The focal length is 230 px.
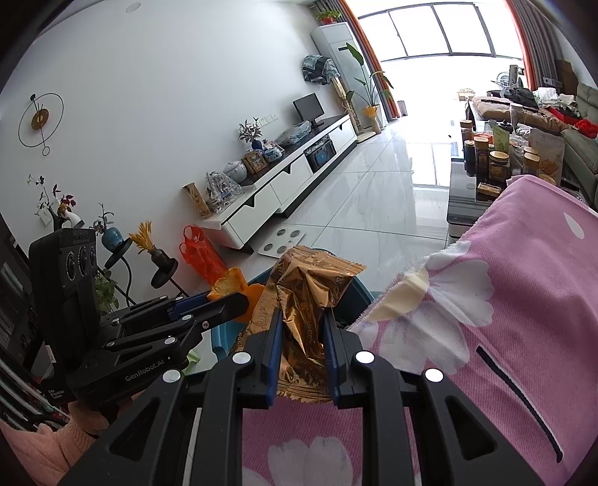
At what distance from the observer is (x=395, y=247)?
1.122 meters

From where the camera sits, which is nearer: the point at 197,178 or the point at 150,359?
the point at 150,359

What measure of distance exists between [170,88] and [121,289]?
1474mm

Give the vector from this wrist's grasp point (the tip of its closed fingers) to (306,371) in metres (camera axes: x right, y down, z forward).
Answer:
(0.002, 0.018, -0.028)

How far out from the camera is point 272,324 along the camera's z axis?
98 mm

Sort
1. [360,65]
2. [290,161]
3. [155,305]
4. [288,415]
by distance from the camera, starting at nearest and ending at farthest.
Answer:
[288,415]
[155,305]
[290,161]
[360,65]

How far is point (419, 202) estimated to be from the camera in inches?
51.14

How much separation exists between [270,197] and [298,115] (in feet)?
4.065

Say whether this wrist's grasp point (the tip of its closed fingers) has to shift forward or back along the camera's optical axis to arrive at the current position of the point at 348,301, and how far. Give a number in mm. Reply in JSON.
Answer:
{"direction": "forward", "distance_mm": 142}

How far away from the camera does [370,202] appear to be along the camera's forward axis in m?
1.490

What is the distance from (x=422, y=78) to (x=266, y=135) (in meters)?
3.338

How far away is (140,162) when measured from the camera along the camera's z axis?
1.149 meters

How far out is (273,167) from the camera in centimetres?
160.0

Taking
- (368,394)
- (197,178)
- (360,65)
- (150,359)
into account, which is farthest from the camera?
(360,65)

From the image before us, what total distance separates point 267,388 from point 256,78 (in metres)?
2.385

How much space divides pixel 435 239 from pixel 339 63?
2.584 meters

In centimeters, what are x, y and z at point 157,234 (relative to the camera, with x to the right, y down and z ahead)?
(-96.6, -16.1, 132.2)

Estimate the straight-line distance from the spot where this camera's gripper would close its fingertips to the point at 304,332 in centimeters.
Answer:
2.3

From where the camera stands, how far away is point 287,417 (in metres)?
0.122

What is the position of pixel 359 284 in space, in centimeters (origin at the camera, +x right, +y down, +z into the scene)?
(6.2, 2.7, 23.8)

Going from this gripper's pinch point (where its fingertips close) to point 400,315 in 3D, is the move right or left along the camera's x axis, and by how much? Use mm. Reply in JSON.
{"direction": "right", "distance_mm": 67}

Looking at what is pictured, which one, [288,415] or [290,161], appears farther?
[290,161]

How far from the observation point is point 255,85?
1654 millimetres

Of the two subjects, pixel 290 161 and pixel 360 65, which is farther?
pixel 360 65

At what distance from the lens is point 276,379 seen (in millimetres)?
74

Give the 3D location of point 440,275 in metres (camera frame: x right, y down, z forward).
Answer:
(0.104, 0.012, 0.147)

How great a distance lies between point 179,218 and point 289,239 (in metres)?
0.796
